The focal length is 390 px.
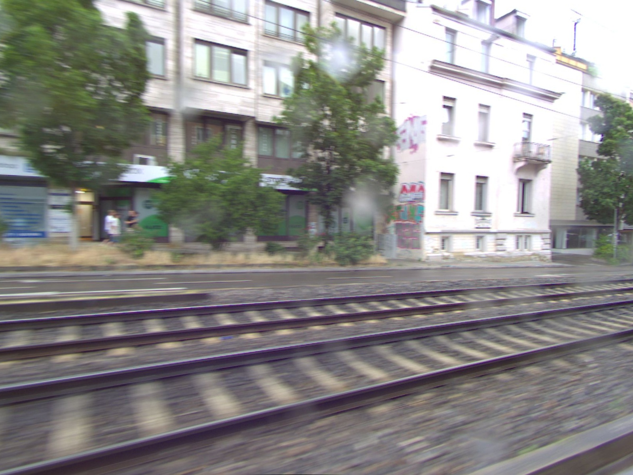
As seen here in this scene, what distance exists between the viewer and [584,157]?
126 feet

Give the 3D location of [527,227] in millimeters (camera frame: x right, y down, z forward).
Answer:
(14608, -686, 27811)

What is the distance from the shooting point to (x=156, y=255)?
46.2 ft

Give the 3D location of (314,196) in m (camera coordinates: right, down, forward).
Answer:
(-0.14, -1.92, 19.20)

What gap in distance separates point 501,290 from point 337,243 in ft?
29.0

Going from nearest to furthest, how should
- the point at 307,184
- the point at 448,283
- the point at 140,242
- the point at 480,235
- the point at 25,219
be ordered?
the point at 448,283 < the point at 140,242 < the point at 25,219 < the point at 307,184 < the point at 480,235

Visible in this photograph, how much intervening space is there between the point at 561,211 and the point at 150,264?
35817 millimetres

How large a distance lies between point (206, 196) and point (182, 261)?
2513mm

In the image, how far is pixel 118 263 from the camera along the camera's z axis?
13147mm

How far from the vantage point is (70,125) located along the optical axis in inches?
533

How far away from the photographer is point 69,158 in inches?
505

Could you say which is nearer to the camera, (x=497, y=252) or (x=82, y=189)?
(x=82, y=189)

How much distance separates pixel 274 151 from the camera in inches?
879

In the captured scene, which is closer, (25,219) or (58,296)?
(58,296)

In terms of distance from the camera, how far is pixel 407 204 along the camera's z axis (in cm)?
2393

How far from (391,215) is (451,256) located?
14.6 ft

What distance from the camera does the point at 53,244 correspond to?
12.9m

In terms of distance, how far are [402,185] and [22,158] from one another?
1948 centimetres

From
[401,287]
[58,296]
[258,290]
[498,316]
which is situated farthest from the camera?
[401,287]

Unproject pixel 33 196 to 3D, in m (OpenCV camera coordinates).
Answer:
(-12.49, -1.72, 16.60)

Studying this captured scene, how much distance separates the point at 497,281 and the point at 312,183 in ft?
40.2

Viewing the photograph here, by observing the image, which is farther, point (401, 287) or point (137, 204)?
point (137, 204)

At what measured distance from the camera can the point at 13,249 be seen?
1209 cm
